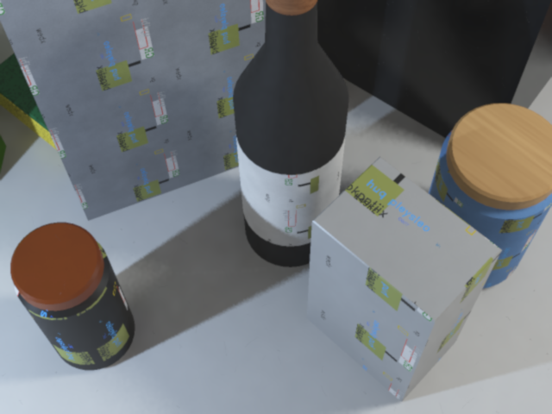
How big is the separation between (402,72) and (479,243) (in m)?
0.248

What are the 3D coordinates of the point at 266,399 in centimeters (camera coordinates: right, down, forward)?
(-0.7, 14.7, 66.6)

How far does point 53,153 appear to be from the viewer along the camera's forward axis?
772mm

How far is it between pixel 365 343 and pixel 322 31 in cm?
29.1

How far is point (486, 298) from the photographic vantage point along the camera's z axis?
70.3cm

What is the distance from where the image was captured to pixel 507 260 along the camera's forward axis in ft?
2.165

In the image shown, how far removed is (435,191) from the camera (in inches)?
25.04

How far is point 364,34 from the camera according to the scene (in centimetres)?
73.7

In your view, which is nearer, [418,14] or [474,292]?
[474,292]

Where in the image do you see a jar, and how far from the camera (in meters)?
(498, 178), 0.585 meters

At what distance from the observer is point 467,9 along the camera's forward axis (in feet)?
2.083

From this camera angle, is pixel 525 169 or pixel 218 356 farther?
pixel 218 356

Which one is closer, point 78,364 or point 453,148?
point 453,148

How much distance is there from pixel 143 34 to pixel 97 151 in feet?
0.404

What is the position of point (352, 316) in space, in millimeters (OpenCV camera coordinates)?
(53, 76, 613)

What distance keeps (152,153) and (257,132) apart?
0.531 feet

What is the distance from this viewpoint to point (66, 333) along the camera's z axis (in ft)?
1.966

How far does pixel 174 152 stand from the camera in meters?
0.703
